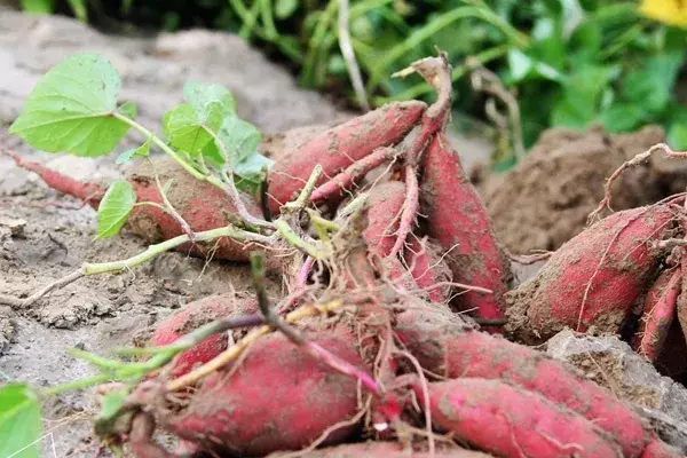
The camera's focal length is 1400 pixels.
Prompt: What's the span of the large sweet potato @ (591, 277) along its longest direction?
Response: 137 millimeters

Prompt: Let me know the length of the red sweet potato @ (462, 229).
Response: 138 millimeters

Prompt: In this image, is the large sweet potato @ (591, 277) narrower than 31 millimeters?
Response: No

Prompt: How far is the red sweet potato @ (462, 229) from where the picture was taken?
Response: 1020 millimeters

